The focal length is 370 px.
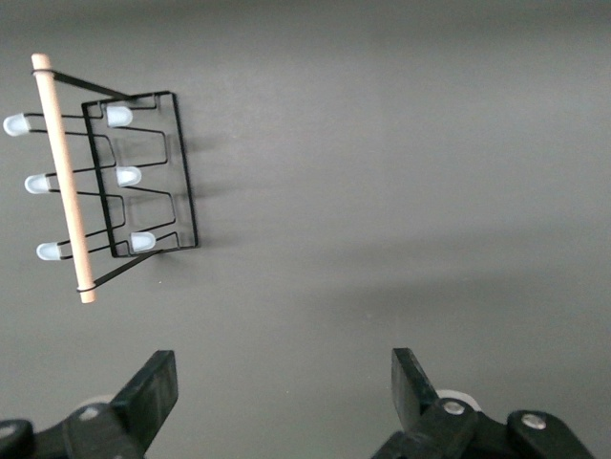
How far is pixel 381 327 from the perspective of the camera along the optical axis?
58.0 cm

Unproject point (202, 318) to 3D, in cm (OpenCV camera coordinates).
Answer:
(-16.7, 13.4, 58.3)

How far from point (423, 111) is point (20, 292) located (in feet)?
2.22

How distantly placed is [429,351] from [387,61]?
1.443ft

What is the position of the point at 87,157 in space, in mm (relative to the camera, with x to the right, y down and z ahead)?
(-326, -113, 542)

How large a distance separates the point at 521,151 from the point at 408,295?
26.7cm

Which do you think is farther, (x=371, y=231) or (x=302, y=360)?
(x=302, y=360)

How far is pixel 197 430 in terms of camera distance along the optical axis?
2.026 feet

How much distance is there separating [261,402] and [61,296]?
36.0cm

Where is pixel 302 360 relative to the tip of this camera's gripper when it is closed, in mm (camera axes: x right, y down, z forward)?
(0, 142, 428)

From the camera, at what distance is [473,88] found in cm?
51.6

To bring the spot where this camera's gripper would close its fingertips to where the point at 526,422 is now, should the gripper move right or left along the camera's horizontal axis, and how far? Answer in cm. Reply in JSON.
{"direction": "right", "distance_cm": 6.7}

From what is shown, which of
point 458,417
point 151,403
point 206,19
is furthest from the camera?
point 206,19

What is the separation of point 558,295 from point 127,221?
0.67 metres

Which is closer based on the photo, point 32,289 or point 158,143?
point 158,143

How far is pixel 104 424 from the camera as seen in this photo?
0.10 meters

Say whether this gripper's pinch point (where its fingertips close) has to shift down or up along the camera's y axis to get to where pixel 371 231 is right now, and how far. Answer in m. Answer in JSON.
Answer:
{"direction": "up", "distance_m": 0.065}

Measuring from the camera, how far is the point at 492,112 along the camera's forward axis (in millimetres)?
522

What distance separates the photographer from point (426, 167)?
53.6cm

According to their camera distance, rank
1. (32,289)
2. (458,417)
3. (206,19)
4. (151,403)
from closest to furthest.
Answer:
1. (458,417)
2. (151,403)
3. (206,19)
4. (32,289)

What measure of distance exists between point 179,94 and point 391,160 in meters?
0.32

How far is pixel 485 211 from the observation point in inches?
21.51

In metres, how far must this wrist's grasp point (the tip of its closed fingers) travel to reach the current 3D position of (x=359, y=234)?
0.41

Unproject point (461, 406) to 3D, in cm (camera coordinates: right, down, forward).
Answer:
(4.3, 4.9, 10.4)

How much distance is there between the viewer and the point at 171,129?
533 mm

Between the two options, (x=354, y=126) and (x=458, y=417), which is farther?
(x=354, y=126)

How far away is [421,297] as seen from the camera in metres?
0.57
